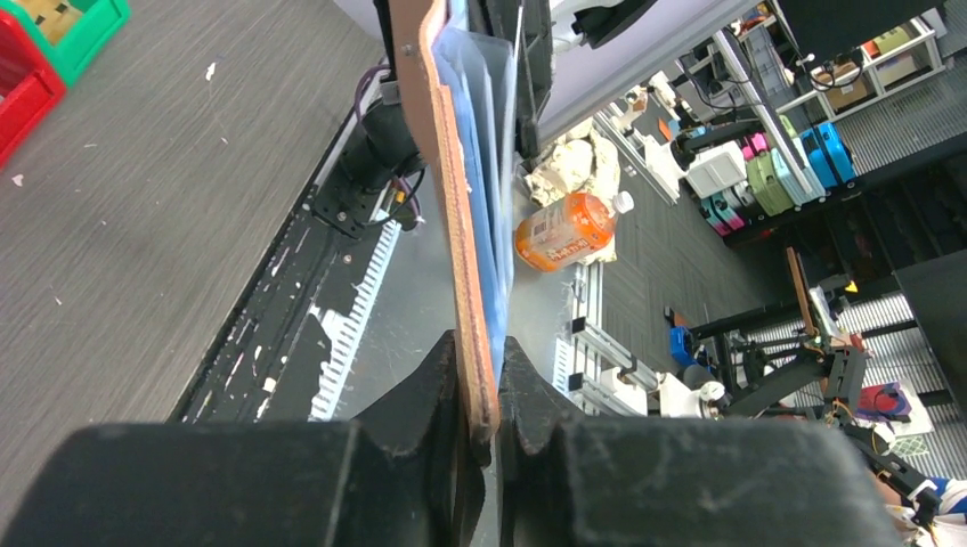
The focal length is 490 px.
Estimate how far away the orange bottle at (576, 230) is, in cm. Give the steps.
Real span ≈ 9.8 cm
Edge pixels: (561, 199), (589, 255)
Apparent span = √((589 − 561)² + (255 − 199)²) = 63 px
Depth = focal length × real span / apparent span = 490 × 9.8 / 63 = 76.2 cm
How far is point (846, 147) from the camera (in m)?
4.14
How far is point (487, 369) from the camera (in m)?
0.10
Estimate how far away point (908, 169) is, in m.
3.88
